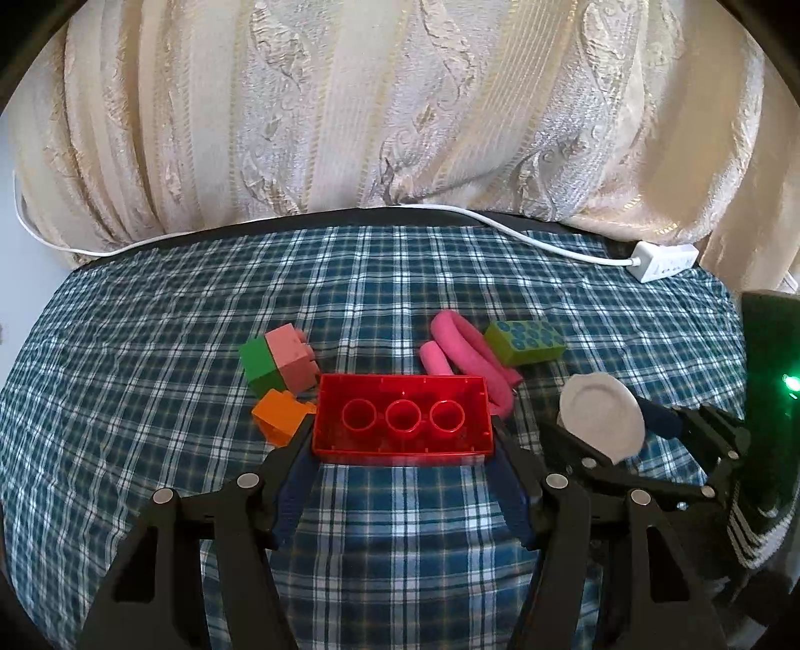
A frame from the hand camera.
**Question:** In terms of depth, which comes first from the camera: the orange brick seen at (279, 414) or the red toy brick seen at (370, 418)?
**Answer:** The red toy brick

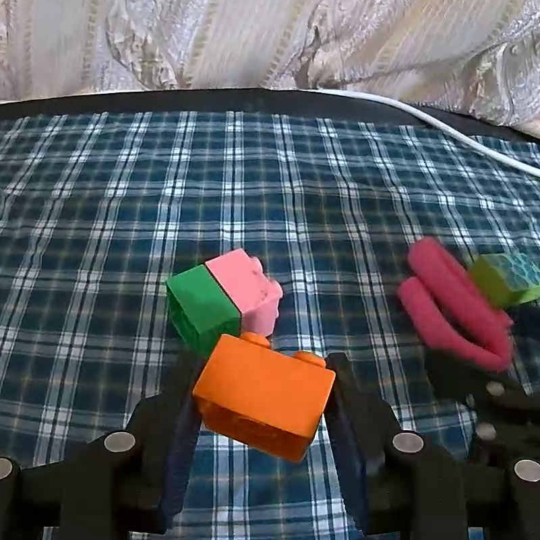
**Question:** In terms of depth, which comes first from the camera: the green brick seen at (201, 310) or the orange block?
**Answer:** The orange block

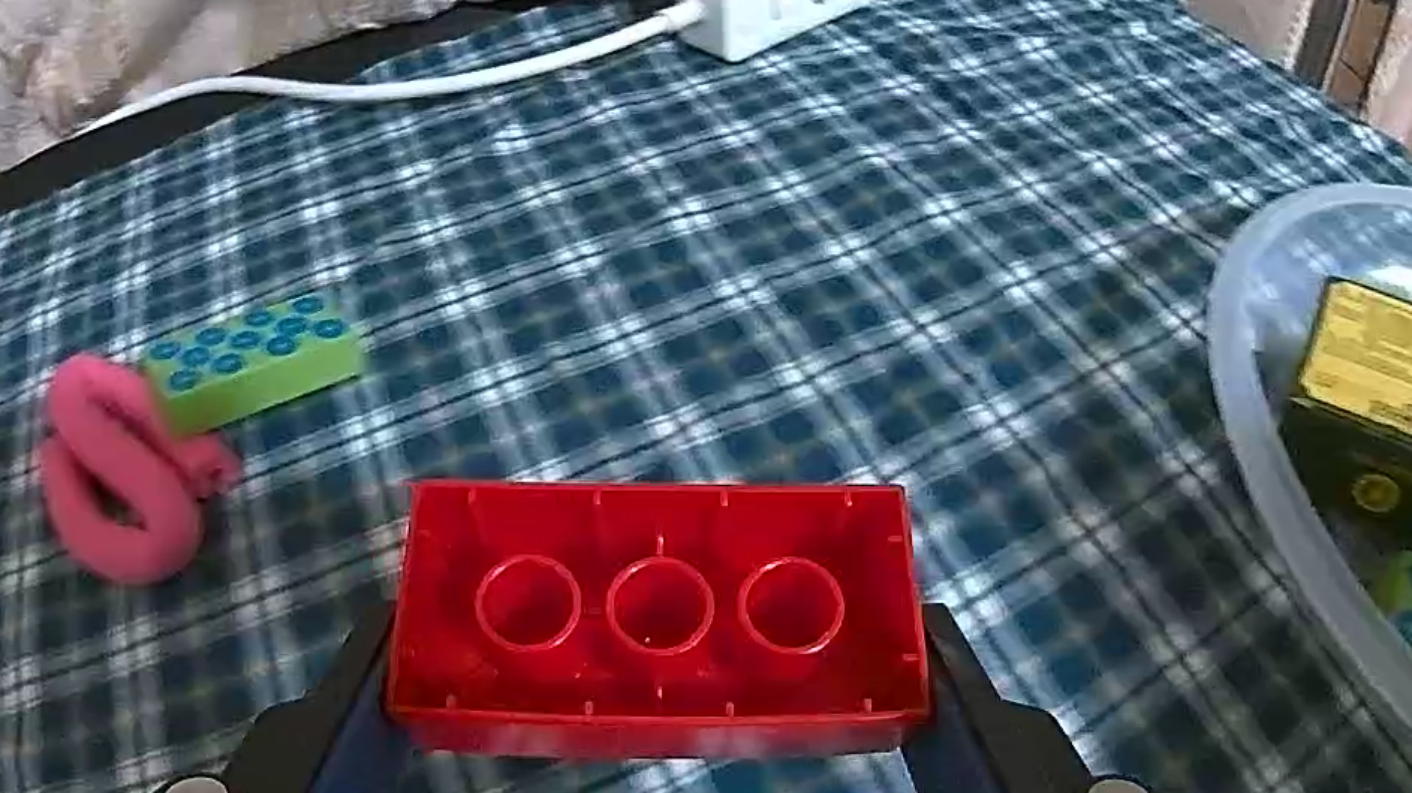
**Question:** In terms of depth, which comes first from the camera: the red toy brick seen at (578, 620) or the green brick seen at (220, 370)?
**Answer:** The red toy brick

